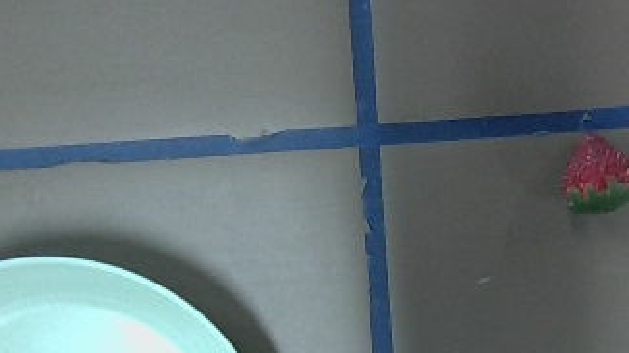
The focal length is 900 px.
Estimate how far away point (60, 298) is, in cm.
41.9
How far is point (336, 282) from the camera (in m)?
0.43
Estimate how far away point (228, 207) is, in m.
0.42
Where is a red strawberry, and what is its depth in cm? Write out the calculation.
Location: (599, 178)
Endpoints: (599, 135), (599, 211)
Size in pixels = 211 - 135 = 76 px
Actual size ≈ 3.4 cm
Distance from the camera = focal length * actual size / size in pixels = 900 * 3.4 / 76 = 40.3 cm
